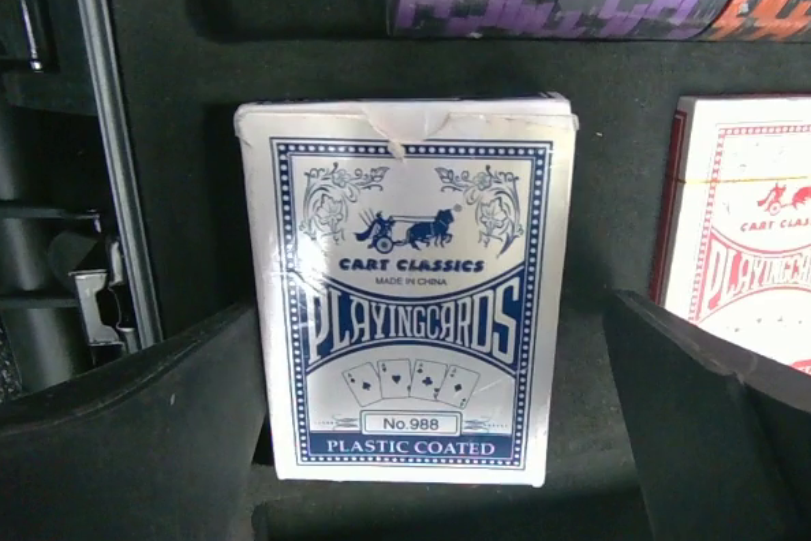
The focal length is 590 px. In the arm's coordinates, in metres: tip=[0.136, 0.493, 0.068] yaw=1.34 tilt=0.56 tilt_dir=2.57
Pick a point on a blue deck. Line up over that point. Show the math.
Blue deck: pixel (407, 287)
Going straight down, the gripper lands at: (441, 299)
Error right in the image ≈ -0.012 m
Error up in the image ≈ 0.015 m
Image right, in the arm's axes = (cos(yaw), sin(yaw)) = (cos(1.34), sin(1.34)) = (0.229, 0.973)
Image up, in the arm's axes = (-sin(yaw), cos(yaw)) = (-0.973, 0.229)
Move = error right × image right + error up × image up = -0.012 × (0.229, 0.973) + 0.015 × (-0.973, 0.229) = (-0.017, -0.008) m
Target = tip + move = (0.136, 0.493) + (-0.017, -0.008) = (0.119, 0.485) m
Length of the move = √((-0.017)² + (-0.008)²) = 0.019 m
Lined up before moving (within 0.02 m)? 0.019 < 0.02, so yes
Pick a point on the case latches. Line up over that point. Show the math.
Case latches: pixel (7, 231)
Going straight down, the gripper lands at: (441, 299)
Error right in the image ≈ -0.106 m
Error up in the image ≈ 0.016 m
Image right, in the arm's axes = (cos(yaw), sin(yaw)) = (cos(1.34), sin(1.34)) = (0.229, 0.973)
Image up, in the arm's axes = (-sin(yaw), cos(yaw)) = (-0.973, 0.229)
Move = error right × image right + error up × image up = -0.106 × (0.229, 0.973) + 0.016 × (-0.973, 0.229) = (-0.040, -0.099) m
Target = tip + move = (0.136, 0.493) + (-0.040, -0.099) = (0.096, 0.394) m
Length of the move = √((-0.040)² + (-0.099)²) = 0.107 m
Lined up before moving (within 0.02 m)? 0.107 ≥ 0.02, so no
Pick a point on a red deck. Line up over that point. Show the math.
Red deck: pixel (783, 231)
Going straight down, the gripper lands at: (441, 299)
Error right in the image ≈ 0.088 m
Error up in the image ≈ 0.015 m
Image right, in the arm's axes = (cos(yaw), sin(yaw)) = (cos(1.34), sin(1.34)) = (0.229, 0.973)
Image up, in the arm's axes = (-sin(yaw), cos(yaw)) = (-0.973, 0.229)
Move = error right × image right + error up × image up = 0.088 × (0.229, 0.973) + 0.015 × (-0.973, 0.229) = (0.006, 0.089) m
Target = tip + move = (0.136, 0.493) + (0.006, 0.089) = (0.142, 0.582) m
Length of the move = √(0.006² + 0.089²) = 0.089 m
Lined up before moving (within 0.02 m)? 0.089 ≥ 0.02, so no
